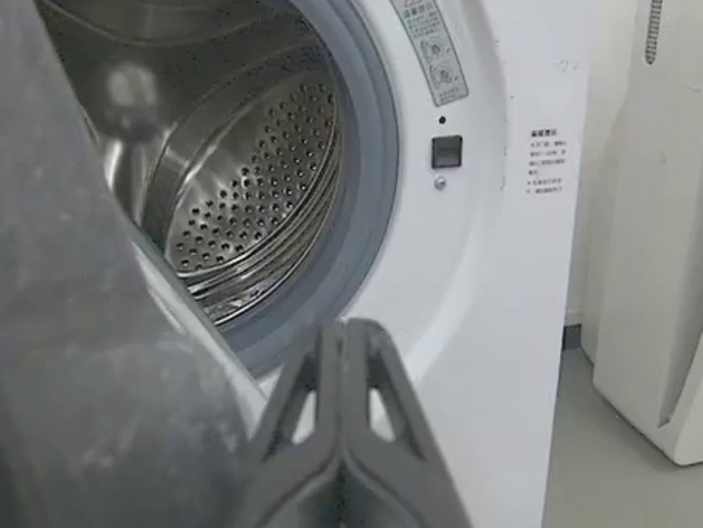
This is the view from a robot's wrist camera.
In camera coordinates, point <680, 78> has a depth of 83.6 cm.
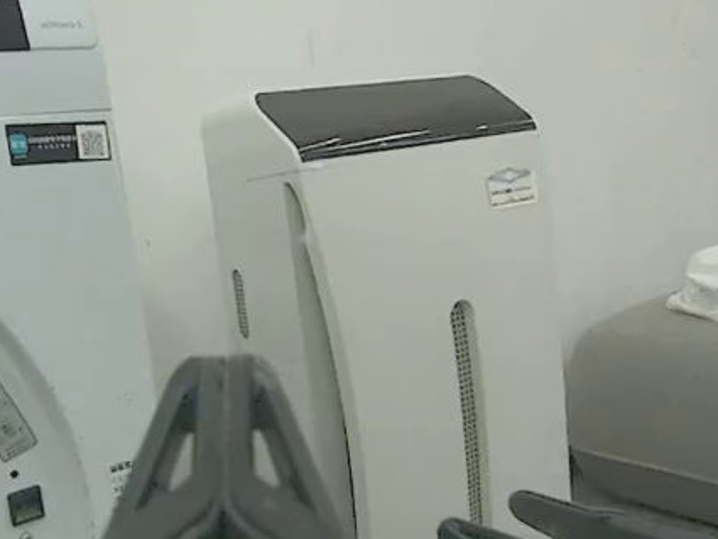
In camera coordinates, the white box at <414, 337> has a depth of 91.2 cm.
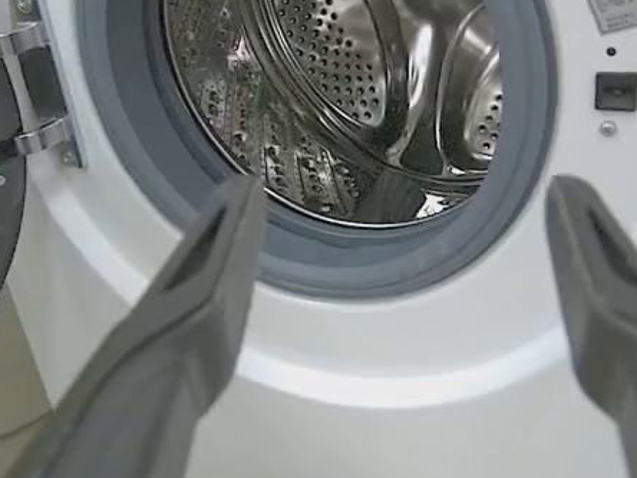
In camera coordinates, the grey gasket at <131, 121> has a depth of 53.8 cm.
